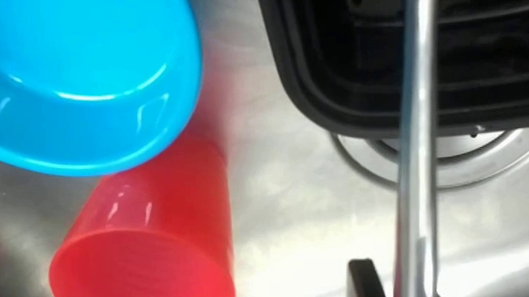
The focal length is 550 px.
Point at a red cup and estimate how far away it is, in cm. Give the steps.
Location: (140, 266)
Edges: (63, 243), (230, 233)
Size in the image = sqrt((230 - 63)^2 + (243 - 233)^2) = 167 px
Real size ≈ 7.0 cm
Depth = focal length * real size / size in the image = 550 * 7.0 / 167 = 23.1 cm
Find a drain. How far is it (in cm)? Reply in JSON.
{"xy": [475, 156], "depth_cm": 28.1}
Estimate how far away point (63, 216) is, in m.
0.303
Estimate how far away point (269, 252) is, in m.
0.332
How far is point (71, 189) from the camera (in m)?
0.289
